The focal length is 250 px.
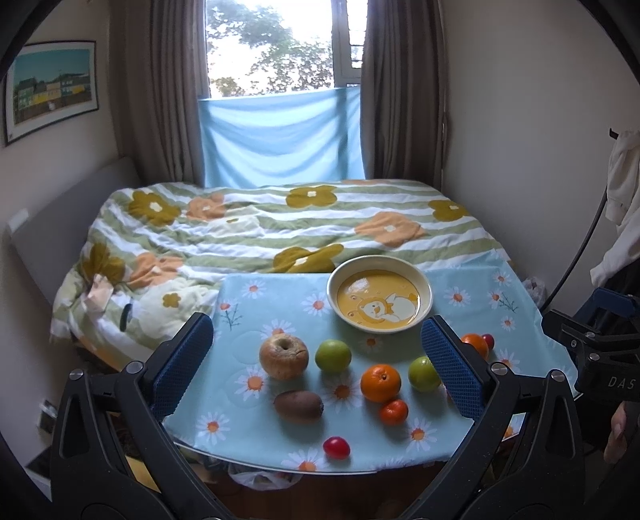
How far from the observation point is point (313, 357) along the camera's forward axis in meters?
0.36

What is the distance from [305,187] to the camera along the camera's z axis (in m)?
1.36

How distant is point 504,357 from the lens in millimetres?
306

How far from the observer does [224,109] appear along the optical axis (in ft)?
4.53

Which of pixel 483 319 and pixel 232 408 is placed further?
pixel 483 319

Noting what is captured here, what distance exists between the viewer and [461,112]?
111.0cm

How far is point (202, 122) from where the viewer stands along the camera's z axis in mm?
1395

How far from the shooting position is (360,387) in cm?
29.4

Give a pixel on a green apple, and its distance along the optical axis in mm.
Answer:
(333,356), 315 mm

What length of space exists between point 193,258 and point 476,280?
987 mm

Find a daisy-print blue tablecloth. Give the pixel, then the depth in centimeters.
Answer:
(272, 436), 25.2 centimeters

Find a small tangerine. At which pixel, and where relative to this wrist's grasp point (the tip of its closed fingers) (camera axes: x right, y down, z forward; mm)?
(393, 412), offset (96, 180, 119)

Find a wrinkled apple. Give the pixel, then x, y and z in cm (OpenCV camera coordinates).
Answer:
[283, 356], at (-4.7, 15.1, 30.4)

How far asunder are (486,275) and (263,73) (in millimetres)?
1653

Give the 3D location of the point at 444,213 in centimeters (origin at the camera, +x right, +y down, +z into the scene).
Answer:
(60.8, -14.8, 107.3)

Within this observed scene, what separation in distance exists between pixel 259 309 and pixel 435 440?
382 mm

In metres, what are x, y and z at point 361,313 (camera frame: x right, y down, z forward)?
(0.077, 0.125, 0.426)

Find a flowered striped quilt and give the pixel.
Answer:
(280, 224)

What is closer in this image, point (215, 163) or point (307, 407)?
point (307, 407)

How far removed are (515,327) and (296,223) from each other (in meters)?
0.91

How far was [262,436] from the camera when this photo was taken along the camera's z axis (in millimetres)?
252

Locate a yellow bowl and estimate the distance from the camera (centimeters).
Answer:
(424, 288), 44.0 centimeters

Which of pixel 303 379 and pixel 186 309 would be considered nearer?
pixel 303 379
